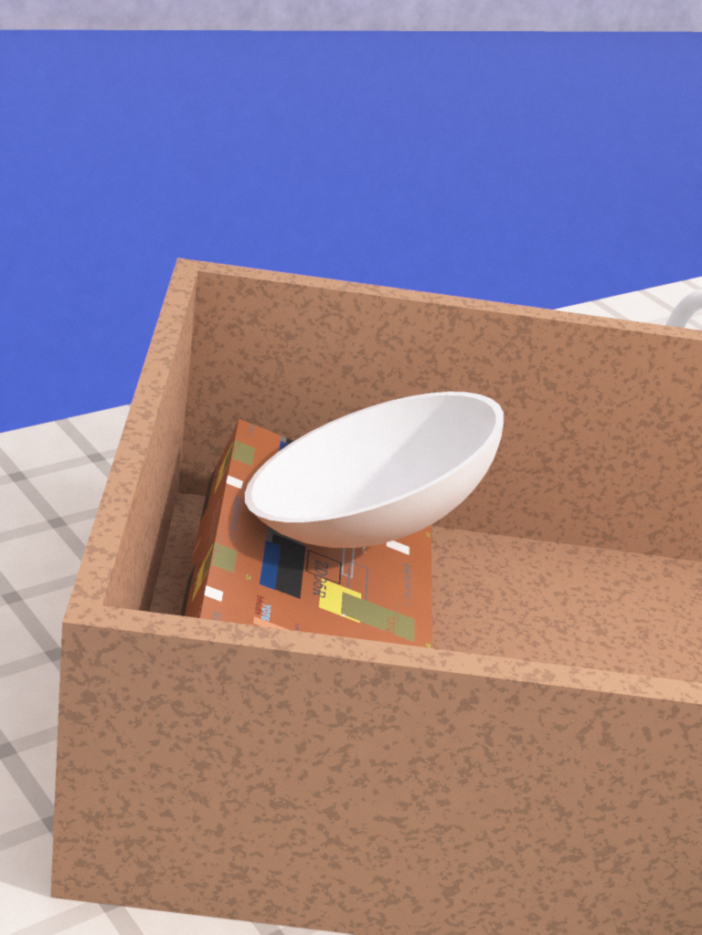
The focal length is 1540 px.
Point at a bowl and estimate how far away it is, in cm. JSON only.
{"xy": [378, 470], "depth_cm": 65.8}
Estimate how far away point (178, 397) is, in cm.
66.1
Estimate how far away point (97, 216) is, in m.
2.782
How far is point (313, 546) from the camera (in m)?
0.626
